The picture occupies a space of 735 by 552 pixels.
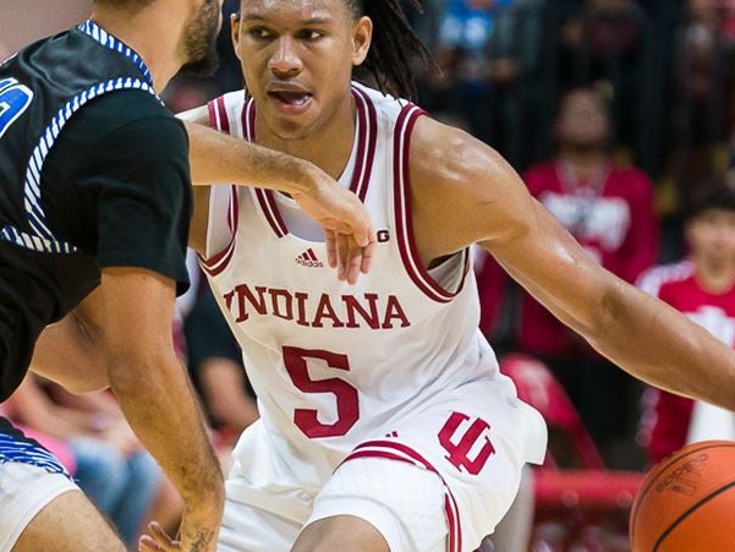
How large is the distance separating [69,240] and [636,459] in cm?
1179

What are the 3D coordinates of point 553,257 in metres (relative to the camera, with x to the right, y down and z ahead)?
(0.41, -0.04, 8.36)

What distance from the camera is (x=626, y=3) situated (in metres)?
19.4

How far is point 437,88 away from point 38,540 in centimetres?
1288

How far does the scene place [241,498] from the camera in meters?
8.96

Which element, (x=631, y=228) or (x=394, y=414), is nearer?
(x=394, y=414)

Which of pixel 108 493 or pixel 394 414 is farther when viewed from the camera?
pixel 108 493

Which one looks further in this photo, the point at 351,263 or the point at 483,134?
the point at 483,134

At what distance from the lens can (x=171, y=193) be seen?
682 cm

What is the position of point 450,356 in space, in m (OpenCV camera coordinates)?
(0.20, 0.19, 8.92)

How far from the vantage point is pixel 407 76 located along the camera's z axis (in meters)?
9.47

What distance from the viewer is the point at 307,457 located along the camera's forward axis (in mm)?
8895

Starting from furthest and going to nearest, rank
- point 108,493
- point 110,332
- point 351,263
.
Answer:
point 108,493, point 351,263, point 110,332

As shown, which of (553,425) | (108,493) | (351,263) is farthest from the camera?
(553,425)

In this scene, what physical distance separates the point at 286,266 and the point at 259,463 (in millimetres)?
568

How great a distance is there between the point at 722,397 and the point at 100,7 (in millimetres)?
1965

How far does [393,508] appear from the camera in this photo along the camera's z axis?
8104 mm

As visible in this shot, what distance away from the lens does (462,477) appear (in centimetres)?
842

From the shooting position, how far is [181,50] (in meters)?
7.52

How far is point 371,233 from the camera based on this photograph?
27.0 ft

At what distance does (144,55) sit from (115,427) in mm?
7652

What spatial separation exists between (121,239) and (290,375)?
2208 millimetres

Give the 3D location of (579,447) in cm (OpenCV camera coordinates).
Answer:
(98, 79, 1764)
